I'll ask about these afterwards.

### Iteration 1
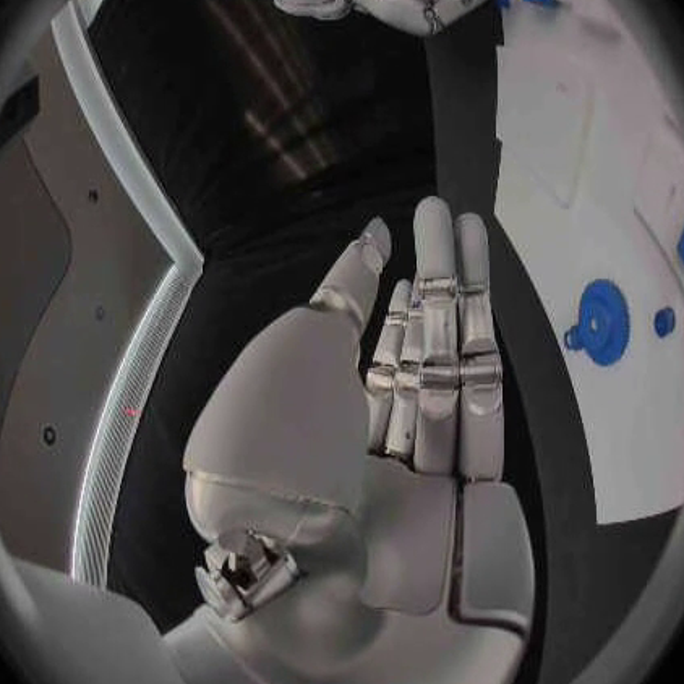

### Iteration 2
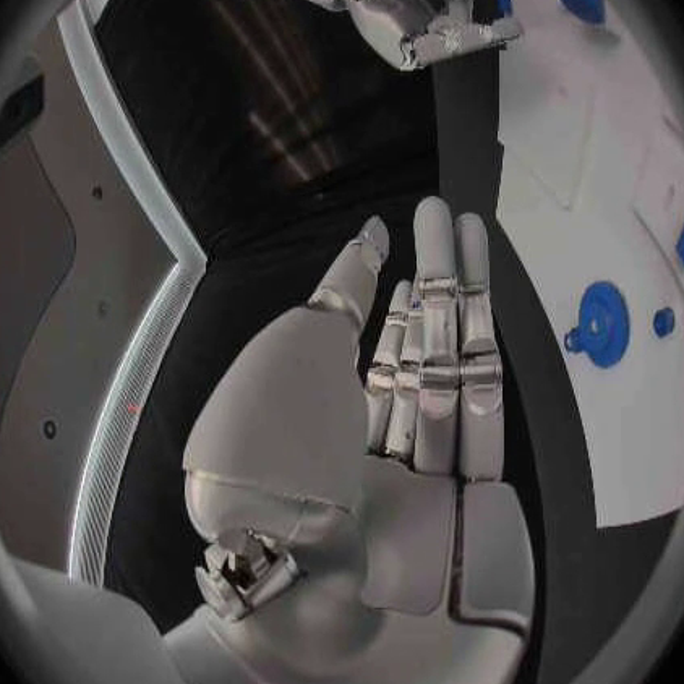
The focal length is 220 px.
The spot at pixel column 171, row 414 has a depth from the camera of 1.10 meters.
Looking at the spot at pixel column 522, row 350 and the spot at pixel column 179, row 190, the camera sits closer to the spot at pixel column 522, row 350.
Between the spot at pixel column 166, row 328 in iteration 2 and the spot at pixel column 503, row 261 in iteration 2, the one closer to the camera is the spot at pixel column 503, row 261 in iteration 2.
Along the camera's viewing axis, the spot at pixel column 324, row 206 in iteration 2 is 1.28 meters out.
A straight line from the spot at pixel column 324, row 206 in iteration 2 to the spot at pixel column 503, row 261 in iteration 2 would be 1.18 meters long.
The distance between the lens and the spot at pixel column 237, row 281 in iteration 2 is 1.39 meters.
